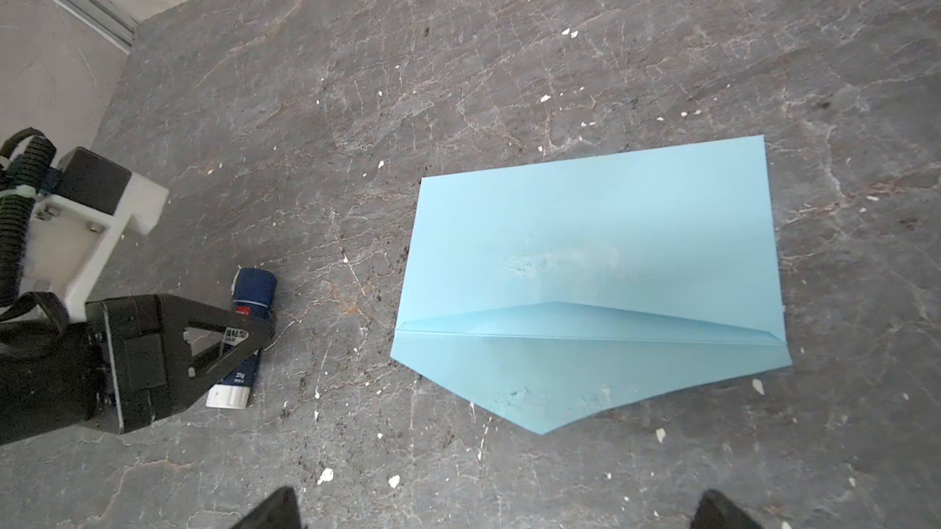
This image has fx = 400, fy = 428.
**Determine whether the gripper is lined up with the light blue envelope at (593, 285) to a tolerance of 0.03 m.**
Nope.

